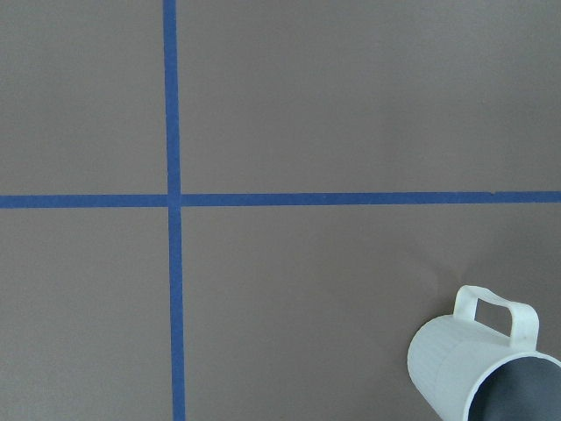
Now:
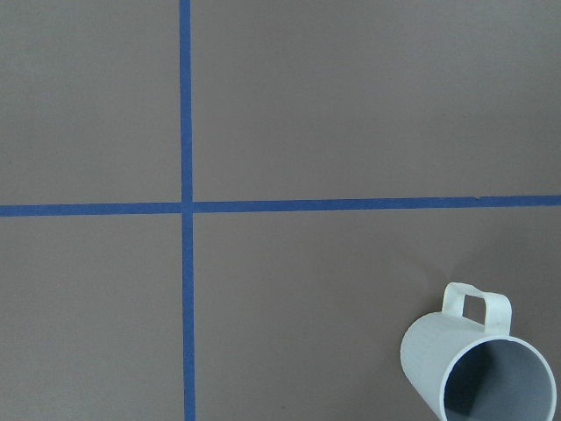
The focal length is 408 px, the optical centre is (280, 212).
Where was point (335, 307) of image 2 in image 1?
[338, 311]
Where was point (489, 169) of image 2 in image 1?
[507, 162]
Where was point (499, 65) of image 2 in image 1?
[522, 46]
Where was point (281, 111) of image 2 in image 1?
[283, 92]
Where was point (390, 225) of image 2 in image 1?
[400, 222]
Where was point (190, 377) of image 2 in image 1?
[179, 389]
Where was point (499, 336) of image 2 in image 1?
[527, 352]
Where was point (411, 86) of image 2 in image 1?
[427, 67]
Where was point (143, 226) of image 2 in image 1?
[123, 222]
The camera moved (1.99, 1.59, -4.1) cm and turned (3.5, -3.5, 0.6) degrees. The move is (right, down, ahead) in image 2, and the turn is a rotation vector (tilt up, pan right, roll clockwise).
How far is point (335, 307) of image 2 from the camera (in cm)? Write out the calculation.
Same point in image 1: (338, 311)
Lens distortion: small
Without the rotation = (338, 311) rotated by (-3.5, 3.5, -0.6) degrees = (366, 338)
Disparity in x = 366 - 335 = 31 px
Pixels from centre = 366 - 280 = 86 px
Depth = (focal length × move right - pixels from centre × move ahead) / disparity = (408 × 1.99 - 86 × (-4.1)) / 31 = (811.92 - (-352.6)) / 31 = 1164.52 / 31 = 37.6 cm
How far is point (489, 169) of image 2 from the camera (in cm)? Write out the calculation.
Same point in image 1: (507, 162)
Lens distortion: small
Without the rotation = (507, 162) rotated by (-3.5, 3.5, -0.6) degrees = (539, 183)
Disparity in x = 539 - 489 = 50 px
Pixels from centre = 539 - 280 = 259 px
Depth = (focal length × move right - pixels from centre × move ahead) / disparity = (408 × 1.99 - 259 × (-4.1)) / 50 = (811.92 - (-1061.9)) / 50 = 1873.82 / 50 = 37.5 cm
